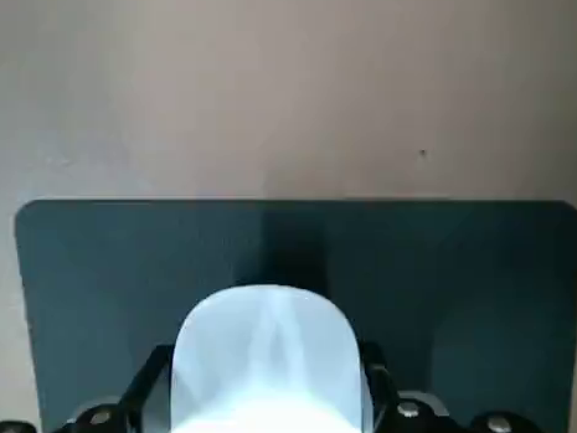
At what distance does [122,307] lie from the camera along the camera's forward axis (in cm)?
18.7

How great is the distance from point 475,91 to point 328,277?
0.267 ft

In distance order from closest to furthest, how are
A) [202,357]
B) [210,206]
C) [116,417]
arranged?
[116,417] → [202,357] → [210,206]

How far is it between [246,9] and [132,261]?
0.10 meters

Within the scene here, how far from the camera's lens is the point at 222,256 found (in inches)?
6.99

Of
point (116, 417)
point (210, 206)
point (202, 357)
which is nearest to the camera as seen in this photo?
point (116, 417)

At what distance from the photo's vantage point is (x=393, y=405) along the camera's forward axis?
0.369 feet

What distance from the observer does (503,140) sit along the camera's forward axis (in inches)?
6.21

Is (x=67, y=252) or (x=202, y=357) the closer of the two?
(x=202, y=357)

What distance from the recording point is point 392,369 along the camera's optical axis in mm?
180

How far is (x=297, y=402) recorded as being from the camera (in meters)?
0.15

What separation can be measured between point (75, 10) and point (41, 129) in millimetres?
44

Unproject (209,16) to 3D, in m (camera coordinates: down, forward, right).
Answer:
(-0.068, 0.159, -0.027)

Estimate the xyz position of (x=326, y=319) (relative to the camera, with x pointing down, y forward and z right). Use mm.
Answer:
(31, 147, 12)

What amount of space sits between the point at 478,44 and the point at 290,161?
0.239 feet

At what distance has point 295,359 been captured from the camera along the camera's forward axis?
0.488 ft

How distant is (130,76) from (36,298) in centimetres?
9.5

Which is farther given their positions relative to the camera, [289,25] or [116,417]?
[289,25]

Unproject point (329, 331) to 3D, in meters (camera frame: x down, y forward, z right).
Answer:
(0.035, 0.147, 0.012)

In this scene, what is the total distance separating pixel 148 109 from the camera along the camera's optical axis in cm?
16.9

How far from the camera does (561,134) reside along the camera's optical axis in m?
0.15

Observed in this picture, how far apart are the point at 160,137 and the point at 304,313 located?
0.08m
